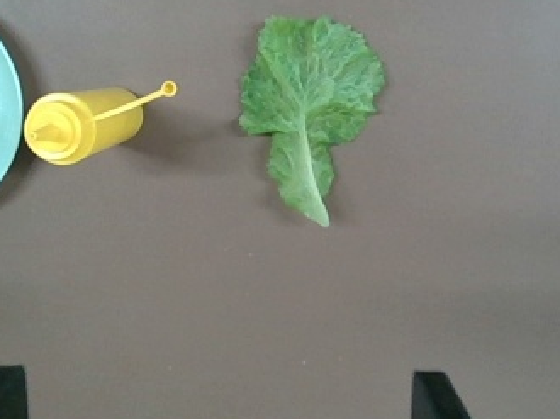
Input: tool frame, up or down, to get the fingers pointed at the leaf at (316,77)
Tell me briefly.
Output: Move the gripper up.
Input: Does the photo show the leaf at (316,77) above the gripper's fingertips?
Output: Yes.
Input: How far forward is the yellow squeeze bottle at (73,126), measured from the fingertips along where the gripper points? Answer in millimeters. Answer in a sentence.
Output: The fingertips would draw level with the yellow squeeze bottle at (73,126) after a forward move of 262 millimeters.
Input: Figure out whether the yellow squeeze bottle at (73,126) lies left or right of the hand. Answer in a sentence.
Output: To bring the tool in line with the yellow squeeze bottle at (73,126), nudge it left.
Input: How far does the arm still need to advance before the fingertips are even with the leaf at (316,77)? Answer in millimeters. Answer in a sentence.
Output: Measured along the approach axis, the fingertips are short of the leaf at (316,77) by 387 millimeters.
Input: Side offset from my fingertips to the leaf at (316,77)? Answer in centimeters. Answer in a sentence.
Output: Measured left/right from the fingertips, the leaf at (316,77) sits 5.4 centimeters right.
